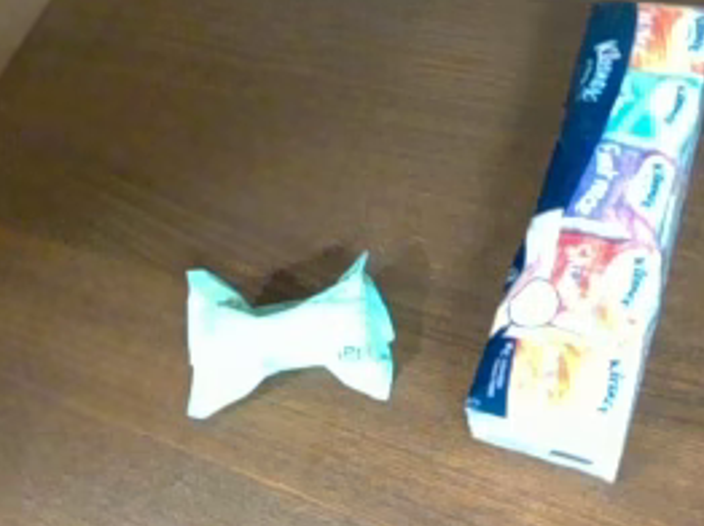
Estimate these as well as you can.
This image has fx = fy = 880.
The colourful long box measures 6.7 cm across.
